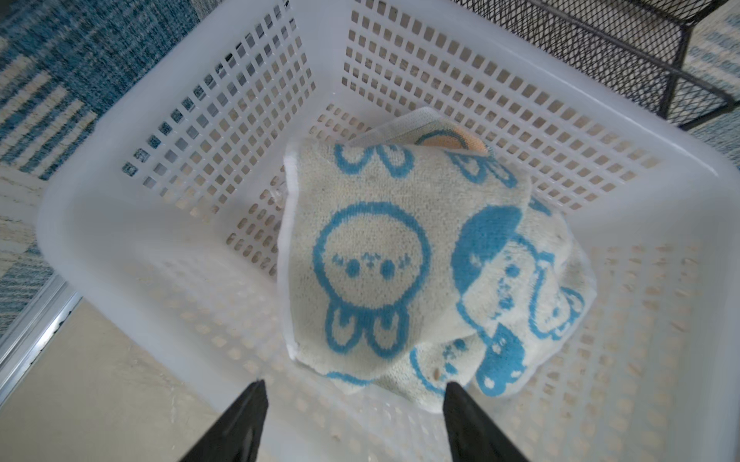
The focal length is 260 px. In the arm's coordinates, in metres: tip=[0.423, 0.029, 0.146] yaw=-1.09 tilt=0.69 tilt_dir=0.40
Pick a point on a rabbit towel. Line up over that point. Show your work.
Rabbit towel: at (376, 256)
Spot straight below the gripper: (349, 355)
Error right in the picture ≈ 0.010 m
Error up in the picture ≈ 0.041 m
Picture right, in the arm's axes = (cos(yaw), sin(yaw)) = (cos(-1.09), sin(-1.09)) = (0.462, -0.887)
Picture up, in the arm's axes = (-sin(yaw), cos(yaw)) = (0.887, 0.462)
Move = error right × picture right + error up × picture up = 0.010 × (0.462, -0.887) + 0.041 × (0.887, 0.462) = (0.041, 0.010) m
Goal = tip + move = (0.423, 0.029) + (0.041, 0.010) = (0.464, 0.039) m
Distance to move = √(0.041² + 0.010²) = 0.042 m
Lined up already (within 0.02 m)? 0.042 ≥ 0.02, so no
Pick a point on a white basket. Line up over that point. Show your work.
White basket: at (120, 247)
Spot straight below the gripper: (349, 355)
Error right in the picture ≈ -0.128 m
Error up in the picture ≈ 0.050 m
Picture right, in the arm's axes = (cos(yaw), sin(yaw)) = (cos(-1.09), sin(-1.09)) = (0.462, -0.887)
Picture up, in the arm's axes = (-sin(yaw), cos(yaw)) = (0.887, 0.462)
Move = error right × picture right + error up × picture up = -0.128 × (0.462, -0.887) + 0.050 × (0.887, 0.462) = (-0.015, 0.137) m
Goal = tip + move = (0.423, 0.029) + (-0.015, 0.137) = (0.408, 0.166) m
Distance to move = √((-0.015)² + 0.137²) = 0.138 m
Lined up already (within 0.02 m)? 0.138 ≥ 0.02, so no
